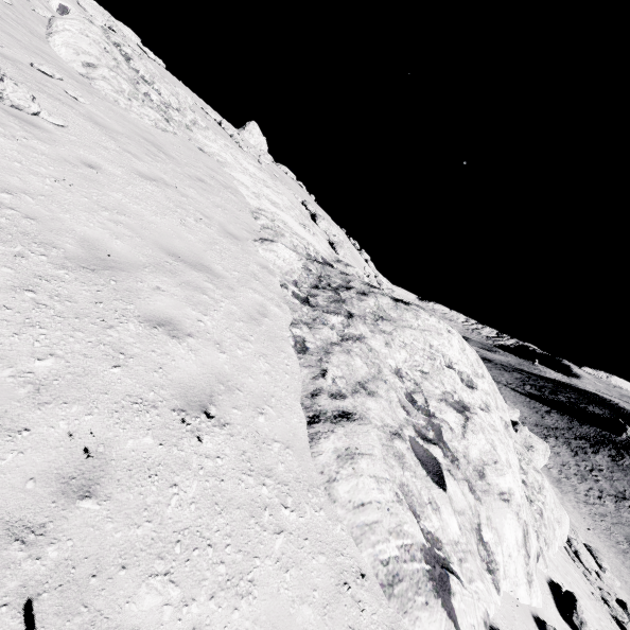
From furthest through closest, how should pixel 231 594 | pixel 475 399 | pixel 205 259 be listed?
1. pixel 475 399
2. pixel 205 259
3. pixel 231 594

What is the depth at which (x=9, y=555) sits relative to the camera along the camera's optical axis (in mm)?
2061

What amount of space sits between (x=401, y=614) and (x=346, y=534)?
944 millimetres

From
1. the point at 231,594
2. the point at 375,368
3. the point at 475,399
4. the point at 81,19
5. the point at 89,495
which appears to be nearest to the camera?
the point at 89,495

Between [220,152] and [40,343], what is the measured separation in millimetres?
14254

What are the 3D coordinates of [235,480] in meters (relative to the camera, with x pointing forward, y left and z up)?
(3.48, 0.80, -1.68)

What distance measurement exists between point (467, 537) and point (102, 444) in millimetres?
5579

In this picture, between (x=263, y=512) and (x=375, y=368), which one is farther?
(x=375, y=368)

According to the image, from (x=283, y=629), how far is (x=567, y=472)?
49.9 metres

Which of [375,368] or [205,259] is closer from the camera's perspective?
[205,259]

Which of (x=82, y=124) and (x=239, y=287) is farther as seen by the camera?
(x=82, y=124)

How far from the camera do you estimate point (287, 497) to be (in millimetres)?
3787

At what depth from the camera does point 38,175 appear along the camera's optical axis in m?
5.17

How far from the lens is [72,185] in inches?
212

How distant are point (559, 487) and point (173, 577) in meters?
43.8

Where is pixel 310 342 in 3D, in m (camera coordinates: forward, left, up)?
(6.69, 0.09, -0.53)

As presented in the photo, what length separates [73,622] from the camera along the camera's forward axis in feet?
6.74

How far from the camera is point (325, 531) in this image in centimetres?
382

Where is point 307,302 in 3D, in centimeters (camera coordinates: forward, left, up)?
(832, 19, 31)

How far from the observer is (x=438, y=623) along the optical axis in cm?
385

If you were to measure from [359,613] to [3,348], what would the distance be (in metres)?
4.07

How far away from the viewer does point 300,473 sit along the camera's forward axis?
419 centimetres

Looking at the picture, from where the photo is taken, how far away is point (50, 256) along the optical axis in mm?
4012
